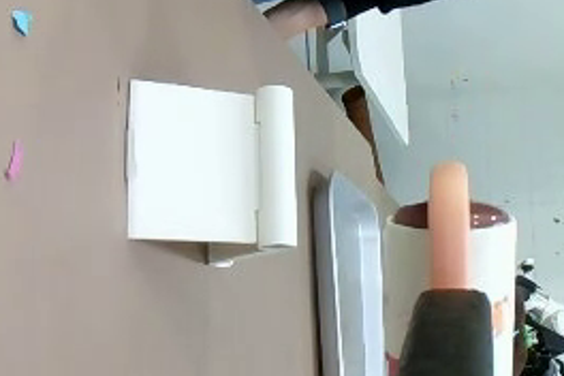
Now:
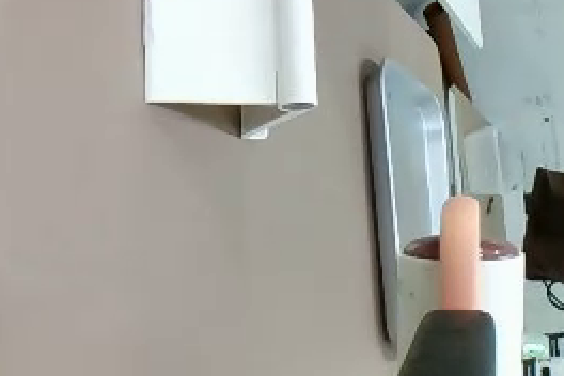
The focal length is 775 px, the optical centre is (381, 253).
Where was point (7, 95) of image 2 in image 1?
[3, 242]
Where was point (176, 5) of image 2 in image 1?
[159, 137]
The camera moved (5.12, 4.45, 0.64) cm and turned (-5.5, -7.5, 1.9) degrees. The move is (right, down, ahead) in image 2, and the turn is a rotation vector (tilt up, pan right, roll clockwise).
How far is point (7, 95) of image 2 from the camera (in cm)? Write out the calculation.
In image 1: (3, 242)
Lens distortion: too large to triangulate
Estimated depth ≈ 34.8 cm
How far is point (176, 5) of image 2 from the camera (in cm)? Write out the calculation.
In image 1: (159, 137)
Lens distortion: too large to triangulate
Estimated depth ≈ 47.3 cm
